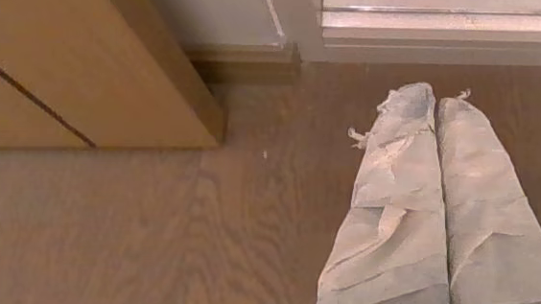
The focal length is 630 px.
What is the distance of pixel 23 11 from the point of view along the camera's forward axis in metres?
0.522

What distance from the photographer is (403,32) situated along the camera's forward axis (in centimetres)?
75.0

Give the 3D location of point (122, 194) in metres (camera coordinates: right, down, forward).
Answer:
(-0.179, 0.052, 0.813)

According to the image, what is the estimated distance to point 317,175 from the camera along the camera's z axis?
77.2 centimetres

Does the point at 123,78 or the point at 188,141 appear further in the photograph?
the point at 188,141

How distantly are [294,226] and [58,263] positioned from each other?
0.287 m

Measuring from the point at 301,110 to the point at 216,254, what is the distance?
0.684ft

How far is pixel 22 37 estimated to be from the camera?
558 mm

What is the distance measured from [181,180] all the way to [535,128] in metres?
0.448

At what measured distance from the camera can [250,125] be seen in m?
0.814

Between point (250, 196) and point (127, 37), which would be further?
point (250, 196)

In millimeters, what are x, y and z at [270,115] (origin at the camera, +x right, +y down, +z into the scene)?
(3, -48, 813)

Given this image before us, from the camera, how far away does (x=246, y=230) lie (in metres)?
0.765

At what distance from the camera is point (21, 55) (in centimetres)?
58.8

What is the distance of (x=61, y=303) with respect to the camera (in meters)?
0.780

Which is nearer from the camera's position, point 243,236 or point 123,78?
point 123,78

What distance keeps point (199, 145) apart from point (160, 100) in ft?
0.433
